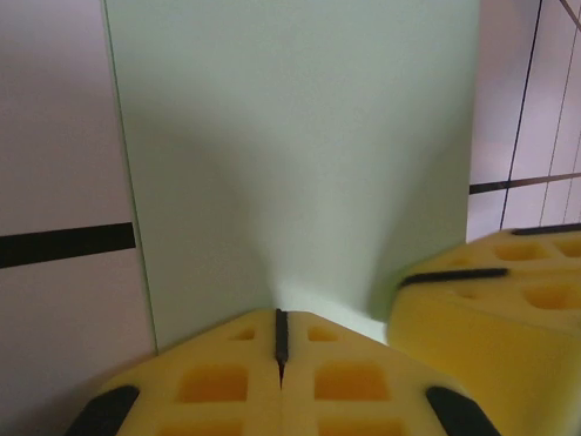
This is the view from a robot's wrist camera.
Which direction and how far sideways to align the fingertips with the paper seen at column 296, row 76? Right by 0.1in.
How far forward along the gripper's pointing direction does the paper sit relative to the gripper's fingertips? 0.7in.
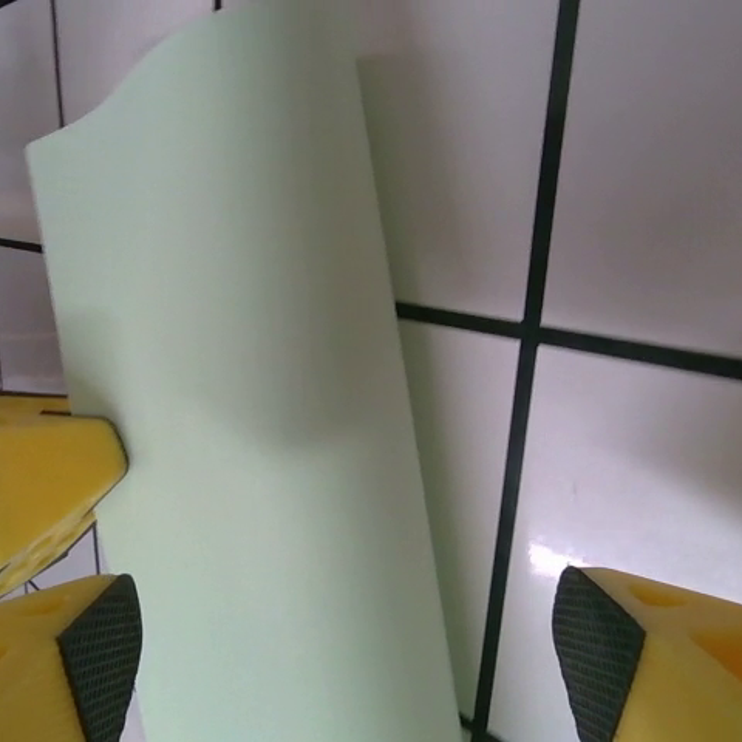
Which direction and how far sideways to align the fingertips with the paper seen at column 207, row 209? Left by 1.1in.
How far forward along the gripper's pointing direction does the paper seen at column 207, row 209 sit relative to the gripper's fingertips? 2.3in.
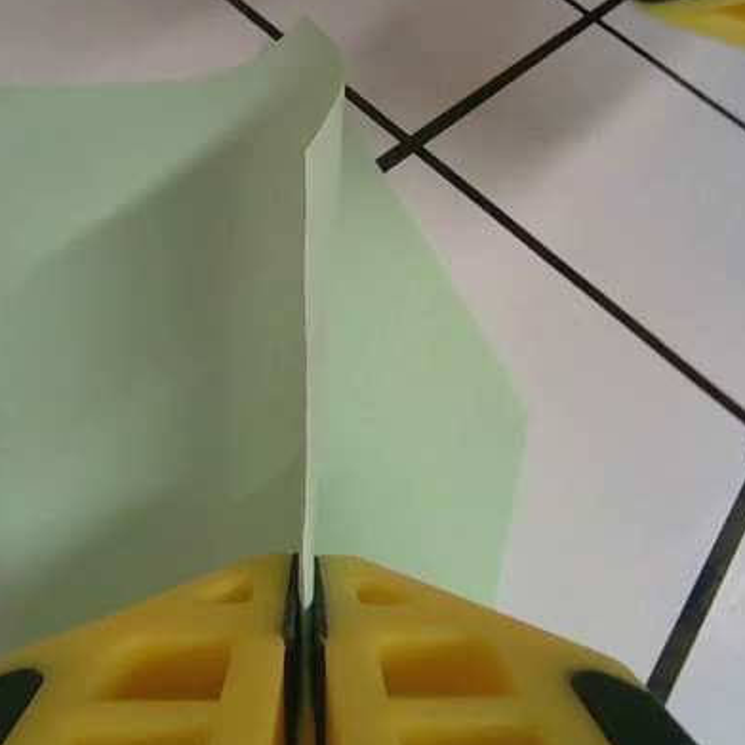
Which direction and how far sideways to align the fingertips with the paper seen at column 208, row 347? Left by 0.7in.
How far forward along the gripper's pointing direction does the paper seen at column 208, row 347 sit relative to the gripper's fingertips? 1.8in.
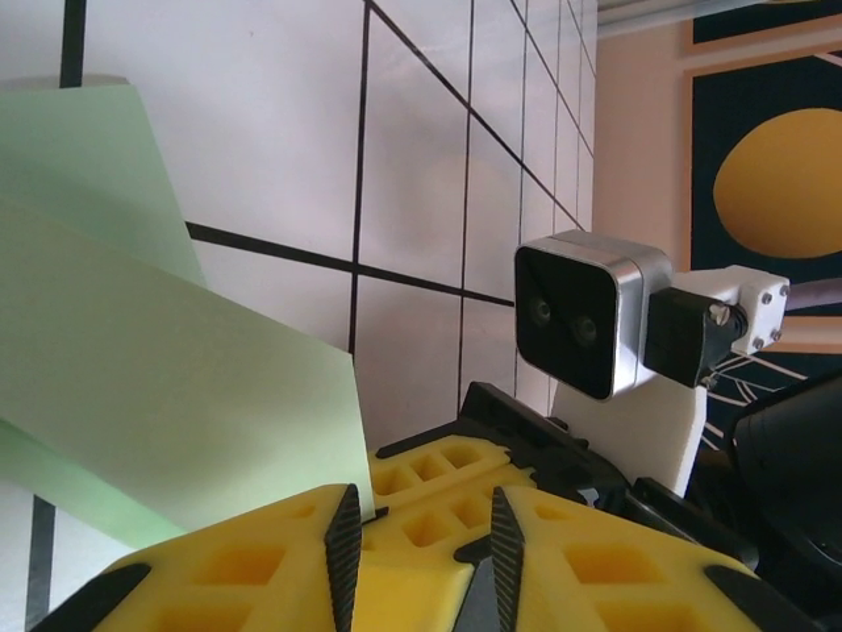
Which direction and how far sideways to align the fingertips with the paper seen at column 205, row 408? Left by 1.6in.
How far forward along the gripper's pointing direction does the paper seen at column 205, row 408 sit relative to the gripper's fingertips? 0.3in.
